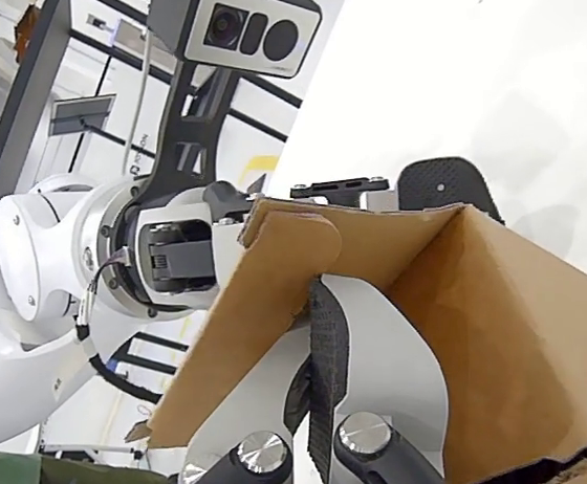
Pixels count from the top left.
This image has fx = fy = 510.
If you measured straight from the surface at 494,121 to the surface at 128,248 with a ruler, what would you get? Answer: About 7.8 inches
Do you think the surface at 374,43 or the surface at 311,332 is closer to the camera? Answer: The surface at 311,332
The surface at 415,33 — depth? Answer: About 15.9 inches
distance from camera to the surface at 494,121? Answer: About 10.7 inches
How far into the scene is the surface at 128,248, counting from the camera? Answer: About 9.3 inches
